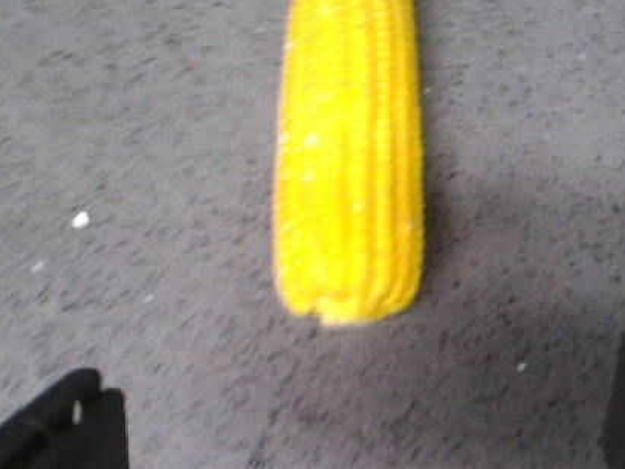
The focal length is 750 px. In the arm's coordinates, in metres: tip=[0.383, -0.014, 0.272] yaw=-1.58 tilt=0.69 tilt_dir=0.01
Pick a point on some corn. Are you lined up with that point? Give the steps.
Corn: at (347, 168)
Where the gripper would land if it went straight down: (375, 446)
Error right in the picture ~ -0.006 m
Error up in the picture ~ 0.087 m
Picture right, in the arm's axes = (cos(yaw), sin(yaw)) = (cos(-1.58), sin(-1.58)) = (-0.009, -1.000)
Picture up, in the arm's axes = (-sin(yaw), cos(yaw)) = (1.000, -0.009)
Move = error right * picture right + error up * picture up = -0.006 * (-0.009, -1.000) + 0.087 * (1.000, -0.009) = (0.087, 0.005) m
Goal = tip + move = (0.383, -0.014) + (0.087, 0.005) = (0.470, -0.009) m
Length of the move = sqrt(0.087**2 + 0.005**2) = 0.087 m
Lined up (within 0.02 m)? 0.087 >= 0.02, so no
